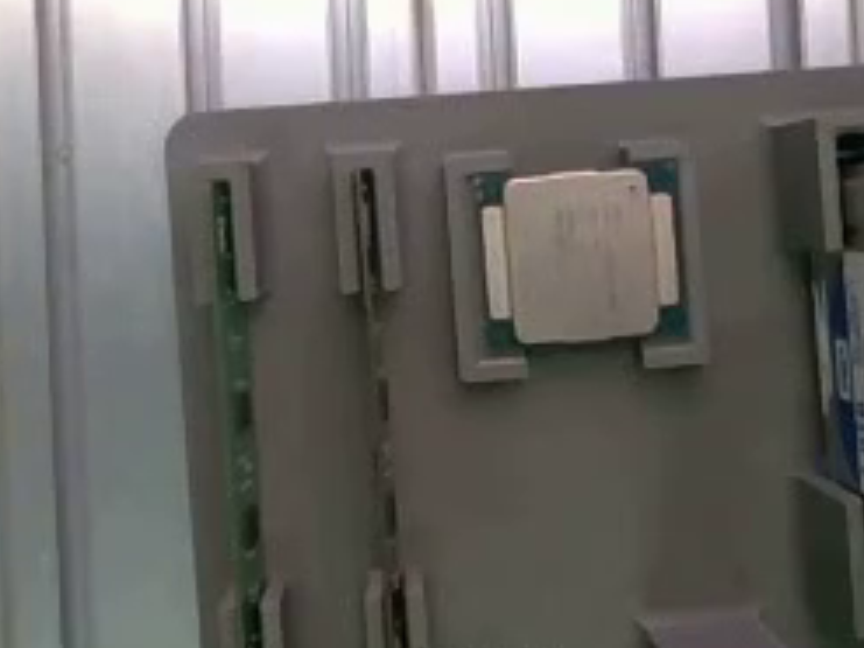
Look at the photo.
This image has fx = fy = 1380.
width of the square silver processor at pixel x=575, y=229 in scene (inches): 1.5
the square silver processor at pixel x=575, y=229 camera distance (inches): 13.9
